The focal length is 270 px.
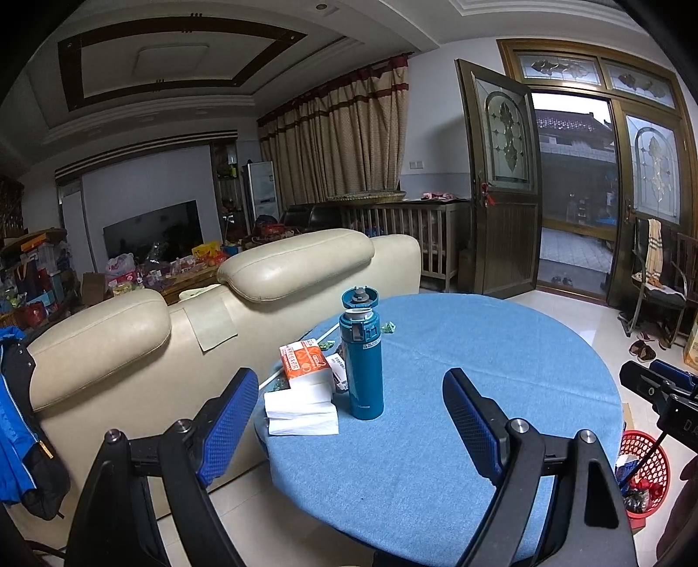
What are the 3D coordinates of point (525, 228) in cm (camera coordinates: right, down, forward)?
(161.2, -64.5, 199.2)

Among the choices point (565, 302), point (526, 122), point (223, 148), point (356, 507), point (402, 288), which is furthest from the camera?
point (223, 148)

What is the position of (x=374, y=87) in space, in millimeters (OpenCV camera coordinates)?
(325, -2546, 2476)

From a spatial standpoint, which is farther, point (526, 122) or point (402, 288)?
point (526, 122)

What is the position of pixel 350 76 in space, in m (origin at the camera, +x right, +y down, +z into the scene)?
(0.036, -2.912, 2.616)

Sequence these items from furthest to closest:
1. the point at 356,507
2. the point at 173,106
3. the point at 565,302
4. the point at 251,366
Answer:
the point at 173,106
the point at 565,302
the point at 251,366
the point at 356,507

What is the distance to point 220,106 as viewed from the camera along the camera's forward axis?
3.085 meters

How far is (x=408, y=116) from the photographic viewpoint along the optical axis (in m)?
2.509

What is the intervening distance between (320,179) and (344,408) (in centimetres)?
371.9

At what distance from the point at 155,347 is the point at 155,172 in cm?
417.9

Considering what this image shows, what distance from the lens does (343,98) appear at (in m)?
2.851

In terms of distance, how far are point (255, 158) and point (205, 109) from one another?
56.07 inches

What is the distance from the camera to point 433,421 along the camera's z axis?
0.436 meters

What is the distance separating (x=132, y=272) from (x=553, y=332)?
2909 mm

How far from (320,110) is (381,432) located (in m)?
4.015

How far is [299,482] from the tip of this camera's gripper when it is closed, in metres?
0.339

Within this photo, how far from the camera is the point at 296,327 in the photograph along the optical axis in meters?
0.778

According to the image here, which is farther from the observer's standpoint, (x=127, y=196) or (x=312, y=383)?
(x=127, y=196)

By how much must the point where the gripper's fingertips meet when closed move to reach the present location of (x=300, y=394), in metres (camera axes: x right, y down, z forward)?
(-0.088, 0.142, 0.349)

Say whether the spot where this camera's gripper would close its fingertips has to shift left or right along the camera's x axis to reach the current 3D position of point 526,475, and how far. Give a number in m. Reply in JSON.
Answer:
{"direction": "right", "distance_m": 0.051}

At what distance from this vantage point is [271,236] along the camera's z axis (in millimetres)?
3562

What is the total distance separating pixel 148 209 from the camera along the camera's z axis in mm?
3075

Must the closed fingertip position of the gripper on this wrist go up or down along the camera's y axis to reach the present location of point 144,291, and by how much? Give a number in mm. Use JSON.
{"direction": "up", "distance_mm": 56}

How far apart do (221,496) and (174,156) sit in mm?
4513

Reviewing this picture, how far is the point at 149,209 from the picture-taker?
3.095m

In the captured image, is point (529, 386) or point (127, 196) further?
point (127, 196)

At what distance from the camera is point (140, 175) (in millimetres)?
2865
